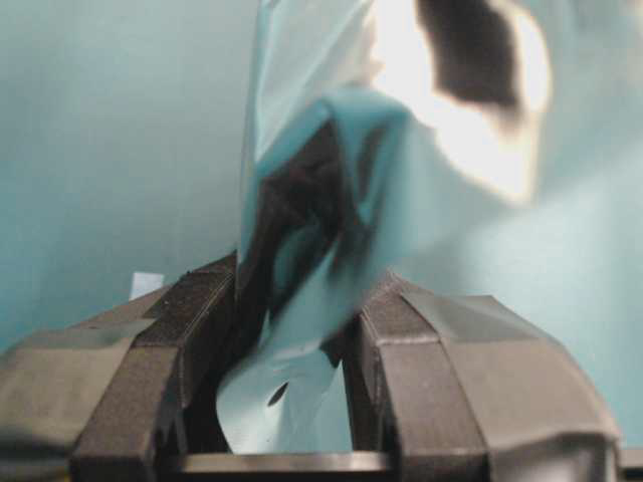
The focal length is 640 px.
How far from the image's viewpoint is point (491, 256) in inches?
6.16

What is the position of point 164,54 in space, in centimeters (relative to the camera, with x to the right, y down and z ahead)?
(-3.5, -4.4, 15.3)

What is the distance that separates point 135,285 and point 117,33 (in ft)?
0.20

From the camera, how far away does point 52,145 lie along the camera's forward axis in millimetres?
145

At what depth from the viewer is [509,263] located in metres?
0.15

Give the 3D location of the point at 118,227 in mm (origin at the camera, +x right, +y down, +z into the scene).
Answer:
(-43, -2, 142)

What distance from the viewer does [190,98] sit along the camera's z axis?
151 mm

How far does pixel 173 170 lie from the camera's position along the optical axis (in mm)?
146

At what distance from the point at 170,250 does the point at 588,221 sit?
0.10 metres

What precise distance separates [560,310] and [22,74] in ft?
0.45

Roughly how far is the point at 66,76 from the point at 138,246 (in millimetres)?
45

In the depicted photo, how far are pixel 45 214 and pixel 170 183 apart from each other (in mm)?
28

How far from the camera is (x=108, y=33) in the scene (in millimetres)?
154

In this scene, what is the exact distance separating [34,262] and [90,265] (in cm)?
1.2

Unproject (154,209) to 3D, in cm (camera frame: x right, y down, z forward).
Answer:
(-3.5, -0.6, 14.3)

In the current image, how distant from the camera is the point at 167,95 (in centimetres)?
15.0

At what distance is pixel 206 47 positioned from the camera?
0.15m

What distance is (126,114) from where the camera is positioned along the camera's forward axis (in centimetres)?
14.8
